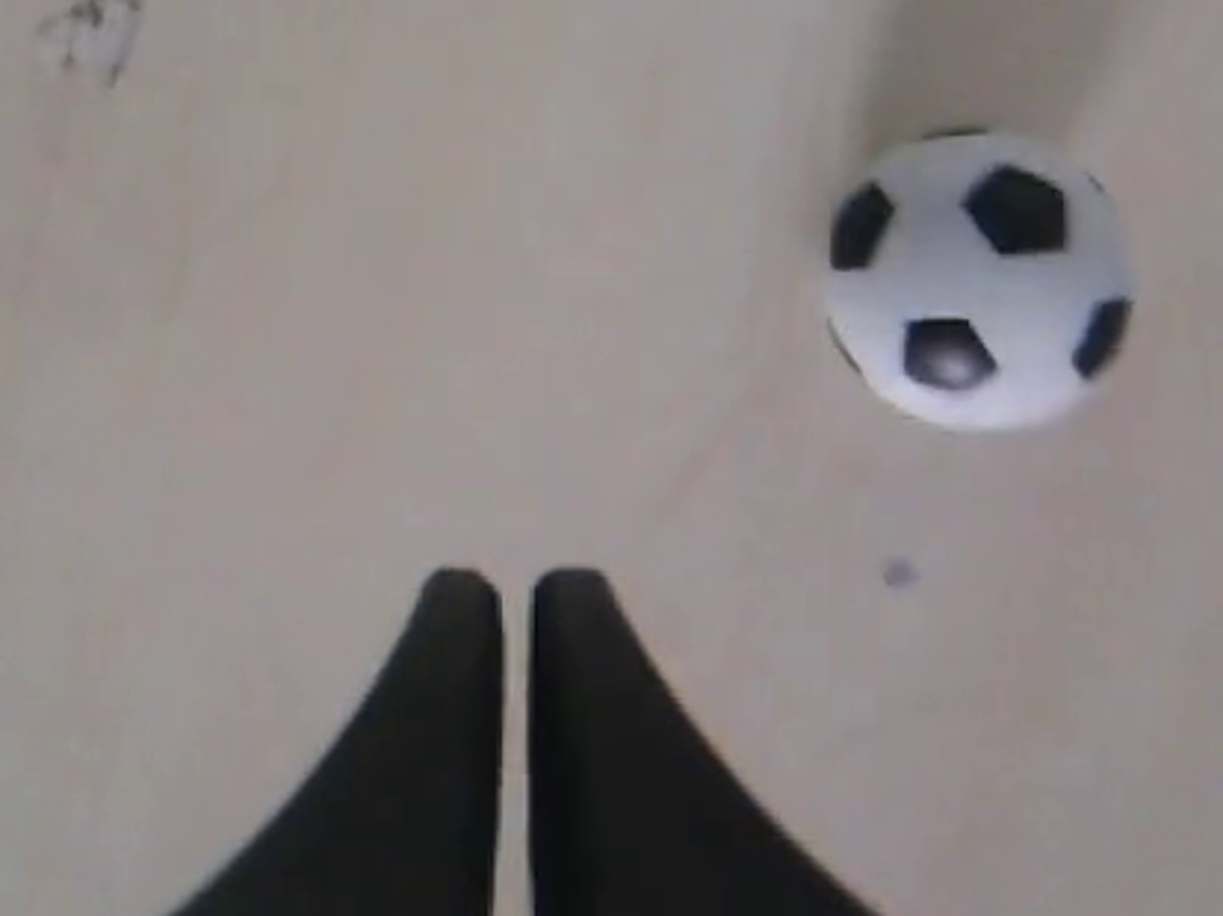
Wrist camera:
Q: Not the length, the width: how wide is the soccer ball, in millimeters?
A: 33
Q: Depth reading at the soccer ball, in millimeters?
A: 159
